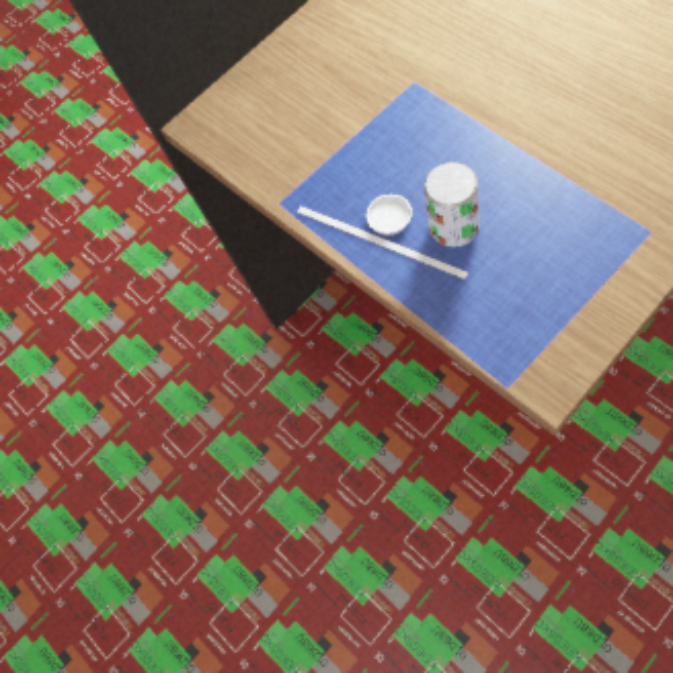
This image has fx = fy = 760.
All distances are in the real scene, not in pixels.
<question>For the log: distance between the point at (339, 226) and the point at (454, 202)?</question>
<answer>21.1 centimeters</answer>
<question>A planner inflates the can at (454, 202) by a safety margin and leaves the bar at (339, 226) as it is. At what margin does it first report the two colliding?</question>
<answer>2.6 centimeters</answer>
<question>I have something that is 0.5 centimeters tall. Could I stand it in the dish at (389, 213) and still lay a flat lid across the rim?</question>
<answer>yes</answer>
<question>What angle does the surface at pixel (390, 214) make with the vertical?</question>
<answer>90 deg</answer>
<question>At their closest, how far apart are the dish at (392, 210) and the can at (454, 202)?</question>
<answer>2.8 centimeters</answer>
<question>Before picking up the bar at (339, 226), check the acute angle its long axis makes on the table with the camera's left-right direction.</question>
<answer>30 deg</answer>
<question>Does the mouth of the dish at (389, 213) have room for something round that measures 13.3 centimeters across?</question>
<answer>no</answer>
